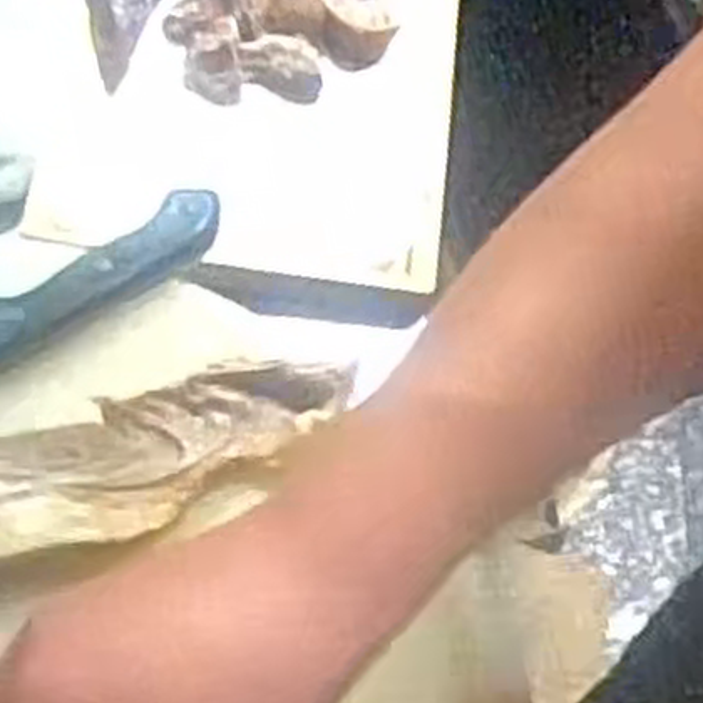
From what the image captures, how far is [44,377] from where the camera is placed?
53.3cm

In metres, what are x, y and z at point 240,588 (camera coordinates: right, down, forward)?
(-0.033, 0.070, 0.393)

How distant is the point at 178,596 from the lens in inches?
15.73

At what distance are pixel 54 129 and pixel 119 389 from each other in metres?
0.267

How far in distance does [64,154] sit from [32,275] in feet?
0.601

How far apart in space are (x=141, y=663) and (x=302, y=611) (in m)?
0.049

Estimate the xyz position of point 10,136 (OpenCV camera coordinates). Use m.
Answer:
(-0.186, -0.118, 0.710)

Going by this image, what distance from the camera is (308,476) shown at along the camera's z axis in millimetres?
405

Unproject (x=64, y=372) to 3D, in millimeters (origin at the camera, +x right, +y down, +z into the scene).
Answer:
(-117, 9, 533)

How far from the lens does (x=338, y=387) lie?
0.533 metres

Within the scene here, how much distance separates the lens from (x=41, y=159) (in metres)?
0.720

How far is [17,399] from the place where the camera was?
1.733 ft

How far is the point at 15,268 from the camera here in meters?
0.578

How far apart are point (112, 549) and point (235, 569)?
0.110 metres

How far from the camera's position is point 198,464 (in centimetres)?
52.5

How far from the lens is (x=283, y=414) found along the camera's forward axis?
536mm
